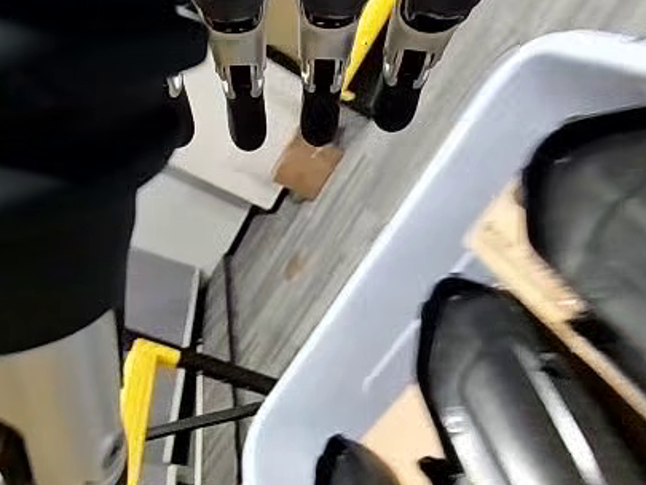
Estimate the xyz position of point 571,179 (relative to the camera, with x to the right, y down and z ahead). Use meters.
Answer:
(0.151, -0.039, 0.314)

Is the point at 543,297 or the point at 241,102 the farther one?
the point at 543,297

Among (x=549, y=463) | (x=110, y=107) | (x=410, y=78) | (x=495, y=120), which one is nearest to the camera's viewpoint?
(x=110, y=107)

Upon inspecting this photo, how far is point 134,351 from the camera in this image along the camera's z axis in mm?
747

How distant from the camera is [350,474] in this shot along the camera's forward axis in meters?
0.407

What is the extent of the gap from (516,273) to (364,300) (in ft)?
0.535

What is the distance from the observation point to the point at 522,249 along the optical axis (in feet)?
1.130

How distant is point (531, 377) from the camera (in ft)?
0.998

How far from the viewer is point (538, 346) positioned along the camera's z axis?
0.309 meters

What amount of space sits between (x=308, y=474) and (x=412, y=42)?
16.02 inches

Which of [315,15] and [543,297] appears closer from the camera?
[315,15]

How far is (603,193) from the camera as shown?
0.954ft

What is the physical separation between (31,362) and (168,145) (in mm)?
32

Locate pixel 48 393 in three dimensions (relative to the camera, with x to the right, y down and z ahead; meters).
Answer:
(-0.036, 0.020, 0.065)

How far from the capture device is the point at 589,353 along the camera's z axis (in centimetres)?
27.5

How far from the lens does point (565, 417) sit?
0.283m

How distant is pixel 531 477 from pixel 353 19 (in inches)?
10.50

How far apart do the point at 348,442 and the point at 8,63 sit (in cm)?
42.7

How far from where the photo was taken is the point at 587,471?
265 millimetres

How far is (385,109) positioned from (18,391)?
14.0 centimetres

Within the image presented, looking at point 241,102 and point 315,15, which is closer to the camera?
point 315,15

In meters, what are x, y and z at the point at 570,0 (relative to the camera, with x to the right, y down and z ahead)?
(0.479, -0.470, 0.989)

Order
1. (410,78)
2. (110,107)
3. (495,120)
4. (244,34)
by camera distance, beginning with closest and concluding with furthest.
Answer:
1. (110,107)
2. (244,34)
3. (410,78)
4. (495,120)
